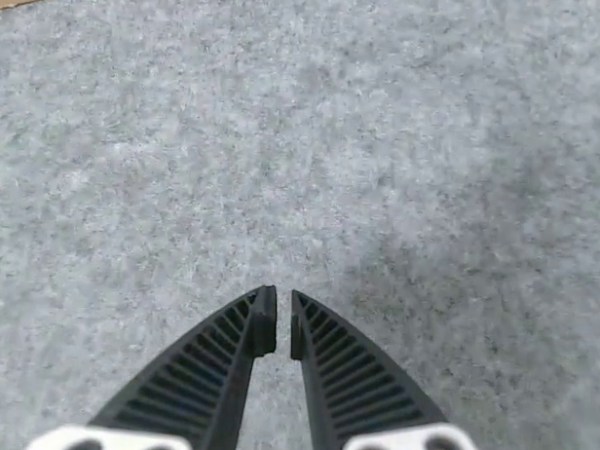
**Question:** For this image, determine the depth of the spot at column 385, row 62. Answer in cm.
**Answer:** 21.9 cm

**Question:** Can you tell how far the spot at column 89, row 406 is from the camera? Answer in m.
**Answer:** 0.176 m

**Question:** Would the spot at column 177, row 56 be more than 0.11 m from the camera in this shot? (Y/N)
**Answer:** Y

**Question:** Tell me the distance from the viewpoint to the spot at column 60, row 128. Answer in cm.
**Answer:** 22.4 cm

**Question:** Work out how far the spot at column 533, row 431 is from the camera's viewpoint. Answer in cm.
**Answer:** 15.8 cm

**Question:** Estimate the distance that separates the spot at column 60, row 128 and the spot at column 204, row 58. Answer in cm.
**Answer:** 7.9 cm

